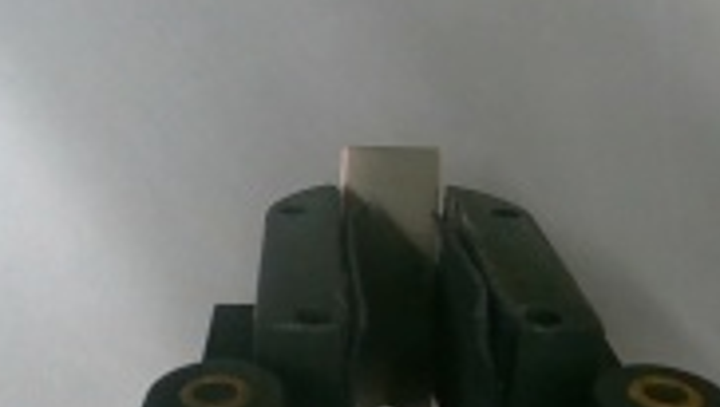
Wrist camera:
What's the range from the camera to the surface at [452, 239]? 9.9cm.
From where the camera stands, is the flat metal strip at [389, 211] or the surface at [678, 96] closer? The flat metal strip at [389, 211].
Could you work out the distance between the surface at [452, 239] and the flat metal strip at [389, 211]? 1.3cm.
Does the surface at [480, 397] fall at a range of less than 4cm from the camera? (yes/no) No.
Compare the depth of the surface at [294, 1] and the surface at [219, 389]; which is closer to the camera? The surface at [219, 389].
